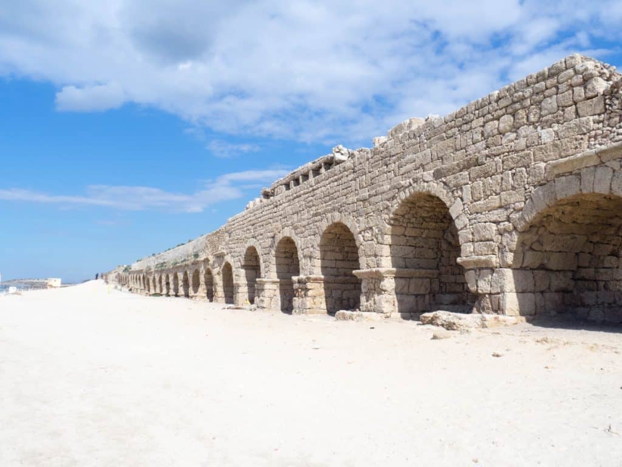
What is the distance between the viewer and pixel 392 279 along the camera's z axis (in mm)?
8555

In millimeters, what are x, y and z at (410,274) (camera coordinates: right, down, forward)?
(1792, 740, 8648)

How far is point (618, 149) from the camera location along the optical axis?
16.6ft

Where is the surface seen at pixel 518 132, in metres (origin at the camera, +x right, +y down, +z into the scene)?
(2.71, -1.32, 6.26)

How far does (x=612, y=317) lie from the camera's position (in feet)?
21.0

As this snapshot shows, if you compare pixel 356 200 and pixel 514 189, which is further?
pixel 356 200

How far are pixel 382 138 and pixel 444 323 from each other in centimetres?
406

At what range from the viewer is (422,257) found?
29.5 feet

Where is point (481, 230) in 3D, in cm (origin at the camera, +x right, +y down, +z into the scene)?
(234, -4, 658)

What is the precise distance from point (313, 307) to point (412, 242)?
335cm

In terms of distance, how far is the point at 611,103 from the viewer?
5.27m

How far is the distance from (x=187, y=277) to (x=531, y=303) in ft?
79.8

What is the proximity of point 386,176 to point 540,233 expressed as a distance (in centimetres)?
315

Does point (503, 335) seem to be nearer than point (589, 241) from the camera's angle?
Yes

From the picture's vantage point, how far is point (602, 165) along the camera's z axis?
17.2 ft

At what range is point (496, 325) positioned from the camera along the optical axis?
6.07 meters

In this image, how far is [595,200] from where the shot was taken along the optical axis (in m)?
5.85

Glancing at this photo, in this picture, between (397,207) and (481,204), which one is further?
(397,207)

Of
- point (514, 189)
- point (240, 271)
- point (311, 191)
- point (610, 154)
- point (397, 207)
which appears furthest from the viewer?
point (240, 271)

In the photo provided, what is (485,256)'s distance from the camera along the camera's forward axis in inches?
253

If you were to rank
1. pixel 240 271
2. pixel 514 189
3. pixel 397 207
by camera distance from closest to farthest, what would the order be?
1. pixel 514 189
2. pixel 397 207
3. pixel 240 271

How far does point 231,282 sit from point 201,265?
121 inches

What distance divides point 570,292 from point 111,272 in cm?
7174
